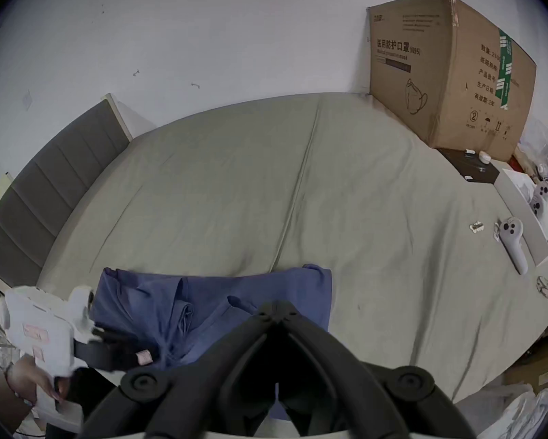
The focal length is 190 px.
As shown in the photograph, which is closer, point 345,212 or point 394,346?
point 394,346

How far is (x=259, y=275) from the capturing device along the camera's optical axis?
0.843 ft

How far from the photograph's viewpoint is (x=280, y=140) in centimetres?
53.5

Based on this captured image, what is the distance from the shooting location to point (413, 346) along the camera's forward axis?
17.2 cm

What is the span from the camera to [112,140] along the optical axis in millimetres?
858

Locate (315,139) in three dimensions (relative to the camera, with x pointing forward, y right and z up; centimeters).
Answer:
(51.3, 11.7, 22.7)

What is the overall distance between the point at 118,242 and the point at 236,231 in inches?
12.88

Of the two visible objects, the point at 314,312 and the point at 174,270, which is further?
the point at 174,270

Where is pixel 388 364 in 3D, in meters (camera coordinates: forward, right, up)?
(0.167, 0.142, -0.178)

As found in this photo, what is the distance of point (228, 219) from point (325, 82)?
928mm

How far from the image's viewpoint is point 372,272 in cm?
25.2

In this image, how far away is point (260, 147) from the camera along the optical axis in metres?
0.524

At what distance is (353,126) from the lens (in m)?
0.548

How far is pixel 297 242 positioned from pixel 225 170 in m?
0.284

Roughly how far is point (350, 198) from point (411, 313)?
0.228 m

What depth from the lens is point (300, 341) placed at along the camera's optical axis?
6.6 cm

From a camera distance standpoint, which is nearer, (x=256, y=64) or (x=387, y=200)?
(x=387, y=200)

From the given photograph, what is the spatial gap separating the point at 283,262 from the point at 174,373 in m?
0.247

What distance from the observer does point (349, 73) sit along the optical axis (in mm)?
776

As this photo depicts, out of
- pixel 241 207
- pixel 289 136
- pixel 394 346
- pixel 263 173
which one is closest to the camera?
pixel 394 346

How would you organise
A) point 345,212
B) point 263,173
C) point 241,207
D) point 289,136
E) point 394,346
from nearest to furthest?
1. point 394,346
2. point 345,212
3. point 241,207
4. point 263,173
5. point 289,136

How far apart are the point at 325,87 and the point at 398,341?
43.03 inches

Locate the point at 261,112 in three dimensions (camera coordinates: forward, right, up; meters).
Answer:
(0.740, -0.053, 0.453)
